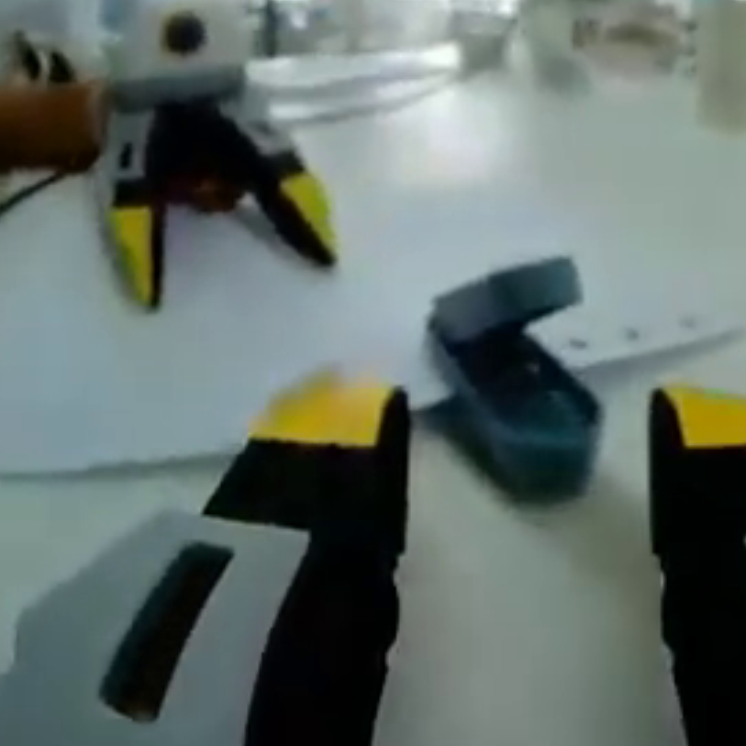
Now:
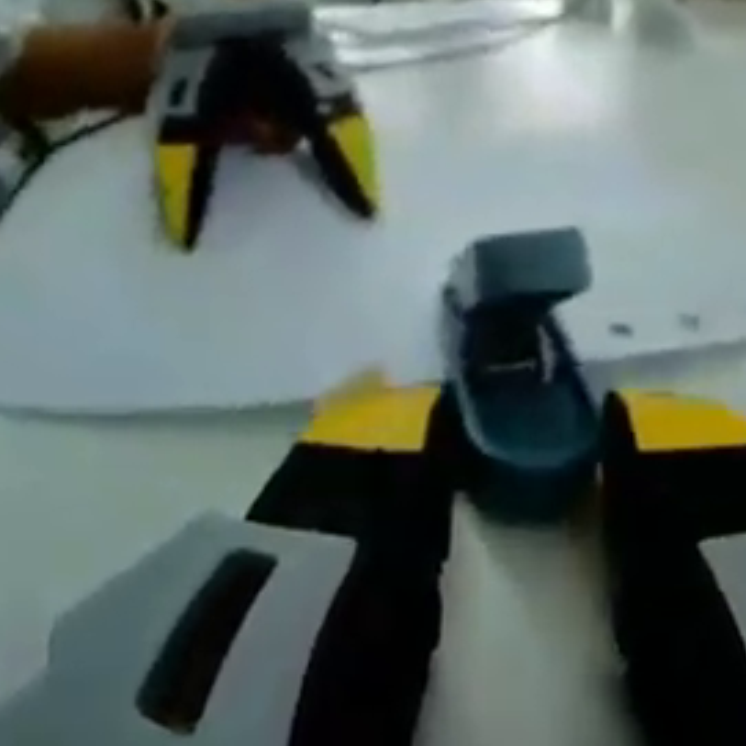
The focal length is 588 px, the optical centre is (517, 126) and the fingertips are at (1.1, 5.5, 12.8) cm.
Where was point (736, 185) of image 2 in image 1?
[651, 217]
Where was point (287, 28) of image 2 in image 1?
[221, 90]
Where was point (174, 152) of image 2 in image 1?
[131, 215]
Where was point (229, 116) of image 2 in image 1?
[171, 178]
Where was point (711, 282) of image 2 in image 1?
[645, 299]
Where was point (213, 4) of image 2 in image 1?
[153, 67]
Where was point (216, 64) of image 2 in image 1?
[156, 127]
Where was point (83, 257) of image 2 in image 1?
[57, 321]
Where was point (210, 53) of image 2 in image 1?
[150, 116]
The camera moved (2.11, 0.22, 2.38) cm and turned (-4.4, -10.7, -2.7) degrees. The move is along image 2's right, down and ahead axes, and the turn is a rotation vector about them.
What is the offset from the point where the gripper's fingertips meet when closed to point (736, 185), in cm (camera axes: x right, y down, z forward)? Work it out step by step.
In image 1: (651, 217)
Lens distortion: too large to triangulate
Estimated depth ≈ 27.5 cm
Right of the camera ≈ 10.8 cm
Down from the camera ≈ 2.9 cm
Offset = (right, down, depth) - fingertips = (10.8, 2.9, 27.5) - (1.1, 5.5, 12.8) = (9.7, -2.6, 14.7) cm
Between the fingers? no
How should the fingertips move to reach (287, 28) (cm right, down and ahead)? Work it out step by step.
In image 1: (221, 90)
Lens distortion: too large to triangulate
Estimated depth ≈ 29.0 cm
Right of the camera ≈ -12.1 cm
Down from the camera ≈ -5.2 cm
Offset = (right, down, depth) - fingertips = (-12.1, -5.2, 29.0) - (1.1, 5.5, 12.8) = (-13.2, -10.7, 16.2) cm
Between the fingers? no
